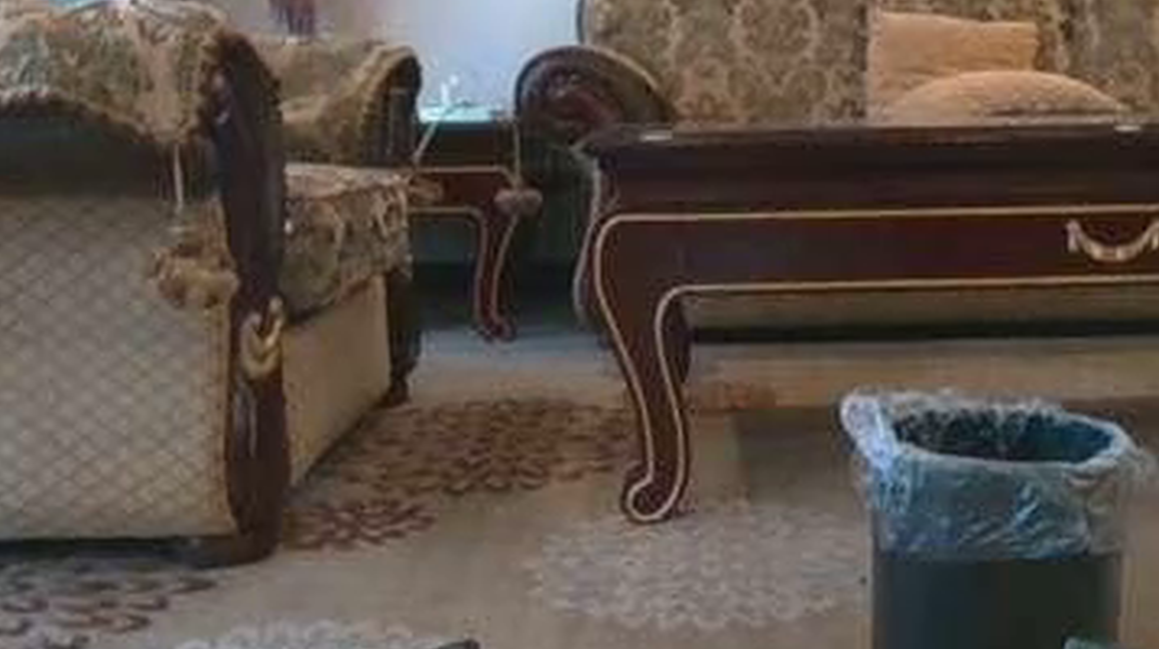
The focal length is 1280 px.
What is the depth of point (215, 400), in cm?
150.9
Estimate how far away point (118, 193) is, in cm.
138.2
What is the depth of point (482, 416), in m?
2.293
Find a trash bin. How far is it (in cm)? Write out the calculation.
Location: (998, 501)
Endpoints: (874, 580), (1118, 580)
Size in the image = 1118 - 874 = 244 px
Real size ≈ 20.0 cm
Distance = focal length · real size / size in the image = 1280 · 20.0 / 244 = 104.9 cm
